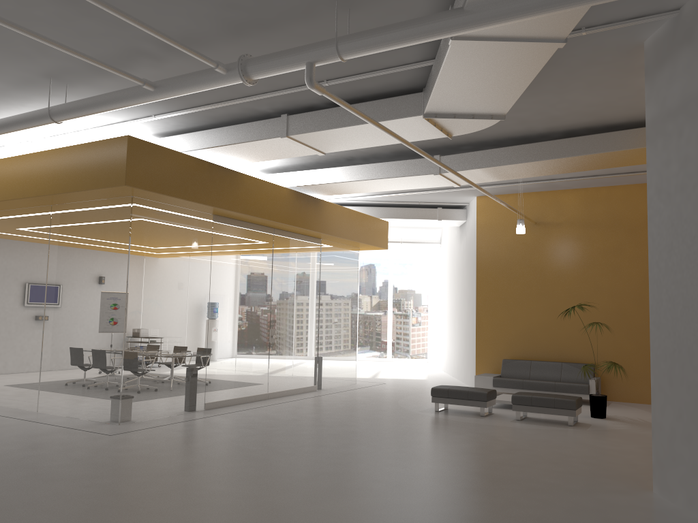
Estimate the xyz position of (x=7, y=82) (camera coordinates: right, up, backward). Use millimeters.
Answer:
(-4402, 2304, -7784)

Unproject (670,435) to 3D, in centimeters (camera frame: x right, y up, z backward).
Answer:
(294, -159, -553)

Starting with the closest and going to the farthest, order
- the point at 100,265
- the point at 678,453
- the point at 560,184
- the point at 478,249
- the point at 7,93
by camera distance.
1. the point at 678,453
2. the point at 7,93
3. the point at 100,265
4. the point at 560,184
5. the point at 478,249

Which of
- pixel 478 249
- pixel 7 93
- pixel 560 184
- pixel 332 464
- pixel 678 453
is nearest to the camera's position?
pixel 678 453

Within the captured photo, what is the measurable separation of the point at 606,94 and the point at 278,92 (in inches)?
165

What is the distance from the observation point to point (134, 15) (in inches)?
233

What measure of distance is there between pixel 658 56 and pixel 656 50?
86 mm

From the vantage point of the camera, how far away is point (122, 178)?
8.15 meters

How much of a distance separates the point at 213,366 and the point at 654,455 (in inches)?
269

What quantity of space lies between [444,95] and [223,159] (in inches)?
172

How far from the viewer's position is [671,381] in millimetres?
5545

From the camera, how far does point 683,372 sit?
5.35 m

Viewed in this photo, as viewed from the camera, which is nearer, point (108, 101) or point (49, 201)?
point (108, 101)

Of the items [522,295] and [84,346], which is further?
[522,295]

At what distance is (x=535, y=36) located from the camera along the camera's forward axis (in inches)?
209

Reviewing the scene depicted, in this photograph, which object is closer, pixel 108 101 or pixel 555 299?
pixel 108 101

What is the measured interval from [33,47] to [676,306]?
716 cm

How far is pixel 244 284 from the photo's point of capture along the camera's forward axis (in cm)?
1098

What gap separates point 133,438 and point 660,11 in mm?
7544

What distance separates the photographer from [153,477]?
233 inches

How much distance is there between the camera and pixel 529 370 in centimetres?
1286

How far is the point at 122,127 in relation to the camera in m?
9.54

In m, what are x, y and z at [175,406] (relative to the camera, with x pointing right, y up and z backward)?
(-2.71, -2.27, -9.45)
